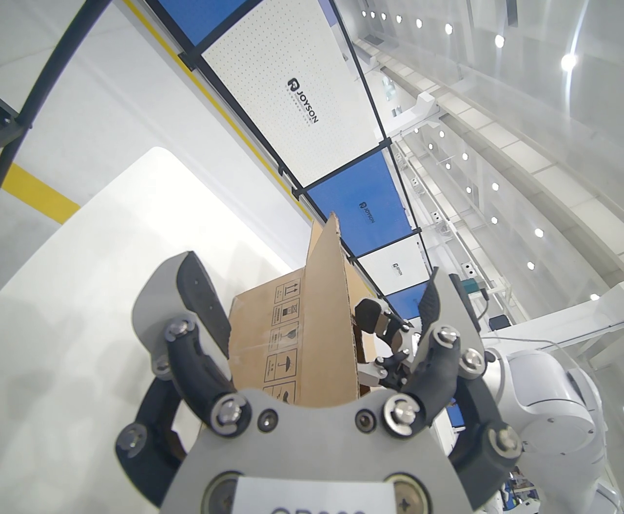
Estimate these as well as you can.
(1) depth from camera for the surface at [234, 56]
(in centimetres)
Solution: 172.1 centimetres
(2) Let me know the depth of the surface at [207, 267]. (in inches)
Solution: 16.0 inches
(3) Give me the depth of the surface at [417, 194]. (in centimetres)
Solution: 653.7 centimetres
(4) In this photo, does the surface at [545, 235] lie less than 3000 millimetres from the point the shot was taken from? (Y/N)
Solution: N
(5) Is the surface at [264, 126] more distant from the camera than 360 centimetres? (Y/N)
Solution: N
